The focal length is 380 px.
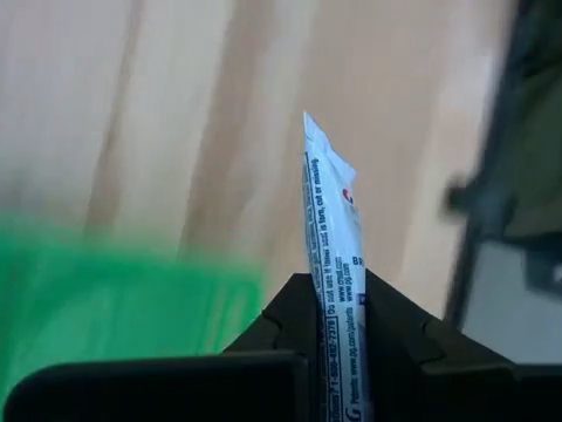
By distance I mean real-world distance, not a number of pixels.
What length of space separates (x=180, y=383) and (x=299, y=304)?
46mm

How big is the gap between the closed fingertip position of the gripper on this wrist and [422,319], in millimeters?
39

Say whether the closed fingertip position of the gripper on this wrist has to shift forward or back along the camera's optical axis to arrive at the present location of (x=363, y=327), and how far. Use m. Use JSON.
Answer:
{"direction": "back", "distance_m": 0.031}

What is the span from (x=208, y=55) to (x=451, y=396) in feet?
0.685

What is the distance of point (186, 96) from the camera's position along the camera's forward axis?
0.695 ft

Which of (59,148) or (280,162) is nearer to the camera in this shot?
(59,148)

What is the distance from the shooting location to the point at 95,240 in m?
0.203

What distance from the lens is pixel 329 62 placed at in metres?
0.235

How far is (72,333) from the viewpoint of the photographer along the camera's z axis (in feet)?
0.663

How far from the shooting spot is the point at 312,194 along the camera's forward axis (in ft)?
0.291

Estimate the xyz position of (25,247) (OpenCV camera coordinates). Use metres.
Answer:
(-0.127, 0.018, 0.194)

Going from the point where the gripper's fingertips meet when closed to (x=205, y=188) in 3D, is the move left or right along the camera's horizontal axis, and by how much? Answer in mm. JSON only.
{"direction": "left", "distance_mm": 58}

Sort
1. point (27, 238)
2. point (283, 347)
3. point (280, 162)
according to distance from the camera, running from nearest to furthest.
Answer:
point (283, 347)
point (27, 238)
point (280, 162)

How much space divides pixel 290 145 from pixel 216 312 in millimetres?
109

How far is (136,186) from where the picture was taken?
0.207 metres

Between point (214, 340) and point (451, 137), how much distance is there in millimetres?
212

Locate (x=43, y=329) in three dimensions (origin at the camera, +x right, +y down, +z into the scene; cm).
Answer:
(-12.1, 6.1, 19.8)

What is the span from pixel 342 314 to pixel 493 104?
0.268 meters

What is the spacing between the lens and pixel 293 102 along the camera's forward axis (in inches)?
9.07

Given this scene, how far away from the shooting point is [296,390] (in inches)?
1.40

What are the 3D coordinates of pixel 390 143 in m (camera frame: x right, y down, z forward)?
(0.074, -0.045, 0.253)

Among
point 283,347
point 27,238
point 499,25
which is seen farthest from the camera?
point 499,25

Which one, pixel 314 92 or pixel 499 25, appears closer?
pixel 314 92

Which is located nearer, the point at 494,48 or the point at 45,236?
the point at 45,236

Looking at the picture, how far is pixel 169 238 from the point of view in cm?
21.4

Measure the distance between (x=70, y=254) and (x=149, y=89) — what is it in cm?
9.5

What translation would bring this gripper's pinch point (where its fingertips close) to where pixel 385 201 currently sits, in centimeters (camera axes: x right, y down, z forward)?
(5.6, -2.7, 14.6)
